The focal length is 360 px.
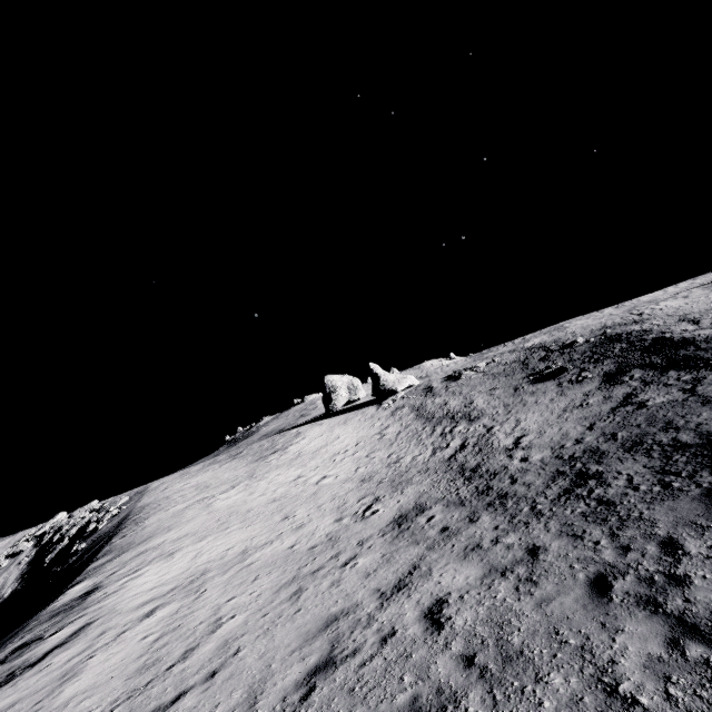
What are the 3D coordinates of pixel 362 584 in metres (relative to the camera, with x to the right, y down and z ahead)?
(0.17, 6.47, 10.08)

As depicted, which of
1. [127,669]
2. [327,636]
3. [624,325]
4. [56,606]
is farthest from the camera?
[624,325]

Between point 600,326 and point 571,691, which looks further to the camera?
point 600,326

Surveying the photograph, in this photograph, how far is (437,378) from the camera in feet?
169

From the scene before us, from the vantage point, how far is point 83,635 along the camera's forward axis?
1227cm

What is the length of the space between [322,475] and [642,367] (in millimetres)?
24711

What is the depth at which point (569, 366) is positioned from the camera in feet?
103

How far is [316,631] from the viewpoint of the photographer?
27.0 feet

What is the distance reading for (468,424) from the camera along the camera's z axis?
30.1 meters

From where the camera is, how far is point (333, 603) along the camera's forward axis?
9422mm

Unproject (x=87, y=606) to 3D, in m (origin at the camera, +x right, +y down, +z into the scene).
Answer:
(-11.31, 10.56, 14.99)

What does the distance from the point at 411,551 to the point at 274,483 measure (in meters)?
21.5

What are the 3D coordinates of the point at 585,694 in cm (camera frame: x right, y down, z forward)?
(281, 414, 436)

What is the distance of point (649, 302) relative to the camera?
4778 cm

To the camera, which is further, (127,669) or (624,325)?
(624,325)

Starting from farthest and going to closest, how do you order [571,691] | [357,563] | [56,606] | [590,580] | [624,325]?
[624,325] > [56,606] > [357,563] > [590,580] > [571,691]

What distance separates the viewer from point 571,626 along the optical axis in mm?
5625

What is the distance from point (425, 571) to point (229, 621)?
593 centimetres

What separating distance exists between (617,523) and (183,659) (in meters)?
11.2

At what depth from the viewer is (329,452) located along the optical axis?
119 feet

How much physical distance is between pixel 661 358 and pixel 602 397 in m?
6.00

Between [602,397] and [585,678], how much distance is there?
71.8ft

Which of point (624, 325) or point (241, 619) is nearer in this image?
point (241, 619)
